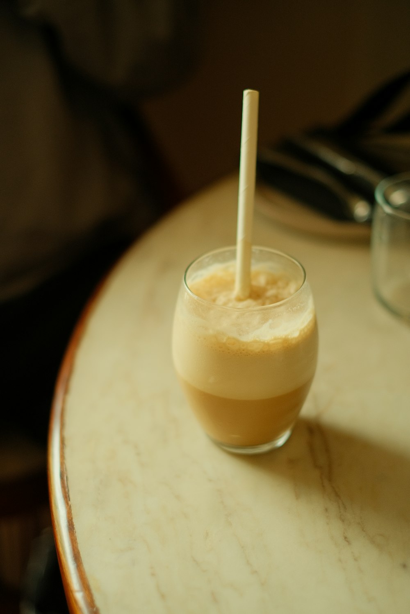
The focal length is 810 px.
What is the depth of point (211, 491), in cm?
43.0
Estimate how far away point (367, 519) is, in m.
0.414
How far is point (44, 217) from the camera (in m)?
0.735
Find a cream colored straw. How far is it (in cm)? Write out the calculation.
Position in the image: (246, 193)
Opposite edges: (242, 299), (251, 89)
Apparent size = √((251 - 242)² + (299 - 89)²) = 210 px
Real size ≈ 10.8 cm
Depth = focal length · real size / apparent size = 810 · 10.8 / 210 = 41.7 cm
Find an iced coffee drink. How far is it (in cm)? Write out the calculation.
Position in the image: (244, 348)
Opposite edges: (233, 249), (248, 453)
Apparent size = √((248 - 233)² + (453 - 249)²) = 205 px
Real size ≈ 10.8 cm
Depth = focal length · real size / apparent size = 810 · 10.8 / 205 = 42.7 cm
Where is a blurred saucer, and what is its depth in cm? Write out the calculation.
Position in the image: (305, 217)
Opposite edges: (255, 197), (368, 240)
Apparent size = √((368 - 255)² + (240 - 197)²) = 121 px
Real size ≈ 10.1 cm
Depth = focal length · real size / apparent size = 810 · 10.1 / 121 = 67.6 cm
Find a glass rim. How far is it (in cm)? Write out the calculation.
Position in the image: (251, 308)
Opposite edges: (183, 279), (306, 279)
Apparent size = 306 - 183 = 123 px
Real size ≈ 6.7 cm
Depth = focal length · real size / apparent size = 810 · 6.7 / 123 = 44.1 cm
